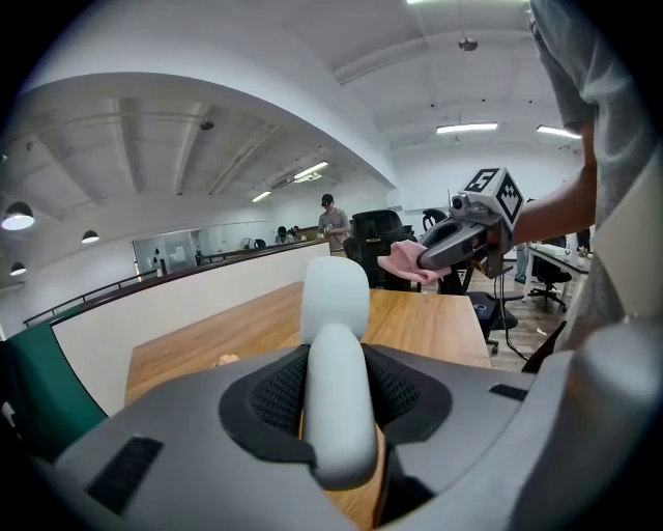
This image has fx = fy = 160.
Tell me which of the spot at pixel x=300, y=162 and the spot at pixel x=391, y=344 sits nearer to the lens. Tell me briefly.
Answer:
The spot at pixel x=391, y=344.
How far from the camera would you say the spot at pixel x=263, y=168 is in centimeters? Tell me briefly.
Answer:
412.0 centimetres.
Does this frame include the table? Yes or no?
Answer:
Yes
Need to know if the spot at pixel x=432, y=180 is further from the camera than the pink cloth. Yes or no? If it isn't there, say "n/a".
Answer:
Yes
